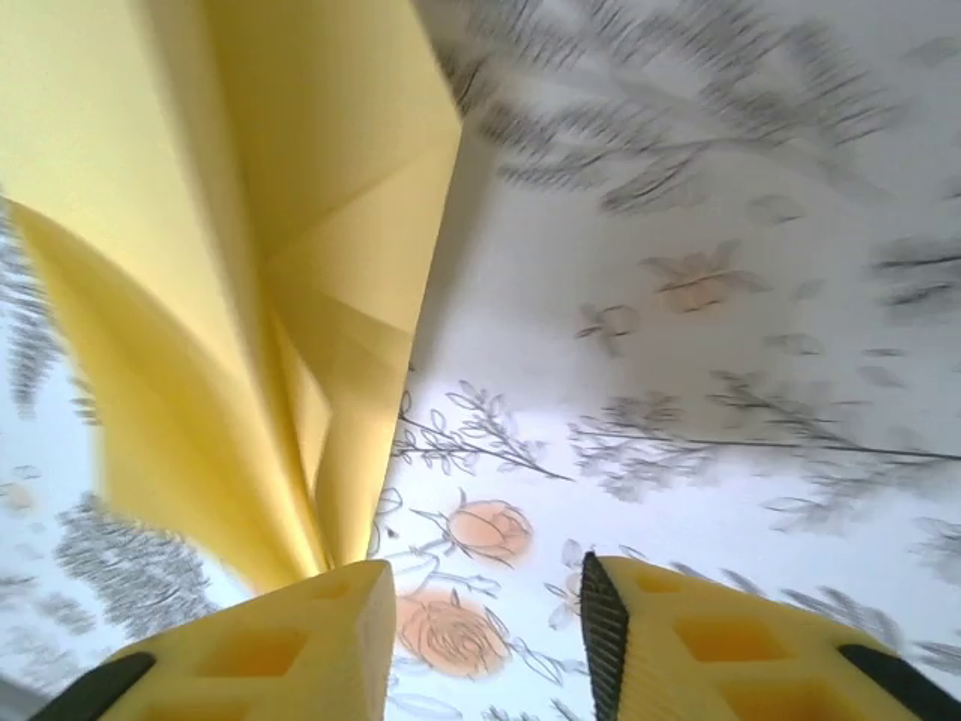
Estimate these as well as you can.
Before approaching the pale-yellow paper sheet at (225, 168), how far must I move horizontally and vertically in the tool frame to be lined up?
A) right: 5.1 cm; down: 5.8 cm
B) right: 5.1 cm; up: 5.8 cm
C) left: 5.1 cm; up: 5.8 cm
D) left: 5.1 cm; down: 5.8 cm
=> C)
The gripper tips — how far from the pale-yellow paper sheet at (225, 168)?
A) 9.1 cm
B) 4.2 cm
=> A)
